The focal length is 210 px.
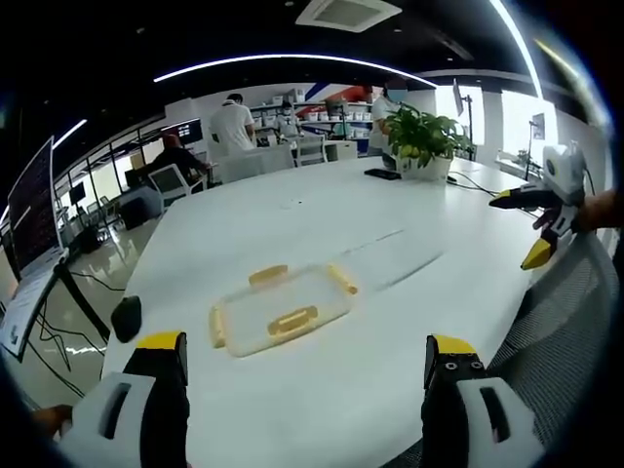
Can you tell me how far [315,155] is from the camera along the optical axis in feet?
10.27

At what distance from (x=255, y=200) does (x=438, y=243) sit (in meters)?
0.57

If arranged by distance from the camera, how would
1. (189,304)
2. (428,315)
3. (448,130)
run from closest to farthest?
1. (428,315)
2. (189,304)
3. (448,130)

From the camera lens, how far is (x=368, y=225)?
44.0 cm

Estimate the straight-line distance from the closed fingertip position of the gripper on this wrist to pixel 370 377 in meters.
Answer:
0.12

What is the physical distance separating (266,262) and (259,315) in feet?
0.40

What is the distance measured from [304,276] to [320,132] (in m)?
5.72

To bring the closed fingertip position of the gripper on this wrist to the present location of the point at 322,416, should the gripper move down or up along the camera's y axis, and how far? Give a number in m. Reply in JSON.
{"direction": "down", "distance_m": 0.109}

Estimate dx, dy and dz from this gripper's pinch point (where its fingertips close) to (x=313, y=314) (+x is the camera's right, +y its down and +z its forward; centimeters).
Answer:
(0.8, 3.1, 9.7)

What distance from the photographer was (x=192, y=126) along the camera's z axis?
2546 millimetres

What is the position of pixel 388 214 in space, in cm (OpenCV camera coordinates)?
(19.6, -6.5, 47.6)

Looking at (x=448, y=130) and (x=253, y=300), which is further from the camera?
(x=448, y=130)

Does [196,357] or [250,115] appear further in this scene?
[250,115]

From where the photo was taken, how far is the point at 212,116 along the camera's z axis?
210.2cm

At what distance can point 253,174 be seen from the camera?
1.09 meters

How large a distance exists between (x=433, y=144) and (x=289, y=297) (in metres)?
0.78

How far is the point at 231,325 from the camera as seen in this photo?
242 mm

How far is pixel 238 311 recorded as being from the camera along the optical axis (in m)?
0.26

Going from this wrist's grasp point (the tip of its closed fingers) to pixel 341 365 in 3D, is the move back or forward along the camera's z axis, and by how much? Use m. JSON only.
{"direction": "forward", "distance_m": 0.060}

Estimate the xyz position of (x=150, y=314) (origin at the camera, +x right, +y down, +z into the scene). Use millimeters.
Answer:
(-266, 123, 256)

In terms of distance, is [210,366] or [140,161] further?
[140,161]

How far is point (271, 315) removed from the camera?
0.835 ft

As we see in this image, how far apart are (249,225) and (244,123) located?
2.28 meters

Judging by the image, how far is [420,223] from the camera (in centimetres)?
42.4

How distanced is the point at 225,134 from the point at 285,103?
141.24 inches

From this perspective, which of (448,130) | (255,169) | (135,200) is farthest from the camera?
(135,200)

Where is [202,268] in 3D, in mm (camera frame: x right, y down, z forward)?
(-206, 53, 361)
